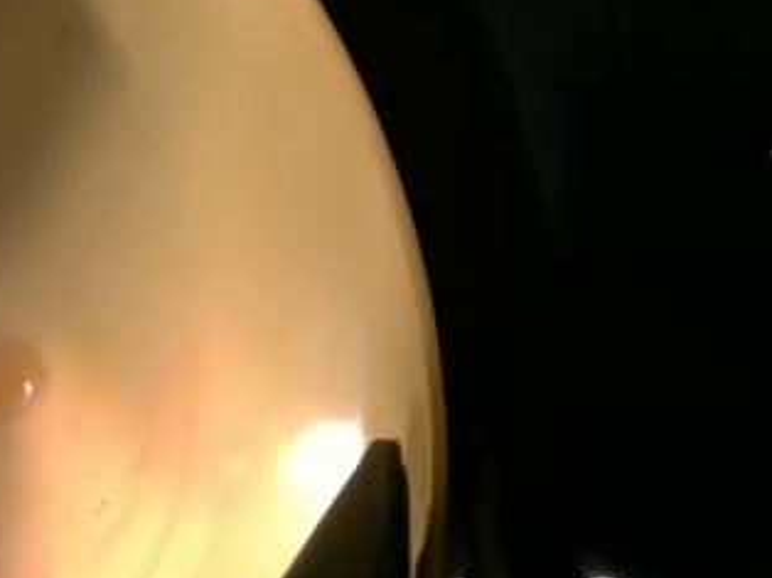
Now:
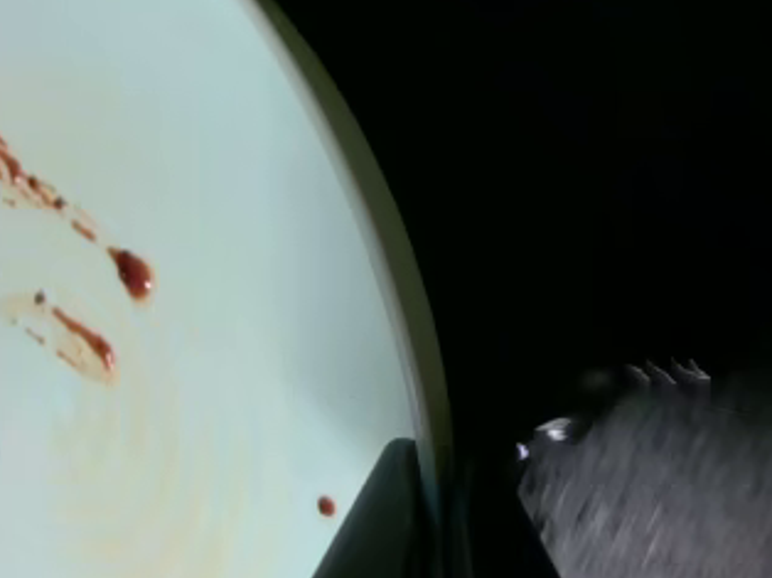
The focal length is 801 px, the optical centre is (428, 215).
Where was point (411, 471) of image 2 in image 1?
on the gripper
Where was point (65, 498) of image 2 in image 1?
out of view
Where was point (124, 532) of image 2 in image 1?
out of view
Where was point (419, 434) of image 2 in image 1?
on the gripper
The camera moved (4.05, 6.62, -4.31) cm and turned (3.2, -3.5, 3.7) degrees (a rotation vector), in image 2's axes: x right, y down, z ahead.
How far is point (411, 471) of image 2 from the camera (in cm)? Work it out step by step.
In image 1: it moves with the camera, so can't triangulate
Depth ≈ 8.3 cm
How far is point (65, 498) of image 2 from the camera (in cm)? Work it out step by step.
In image 1: out of view, so can't triangulate
Depth ≈ 13.9 cm
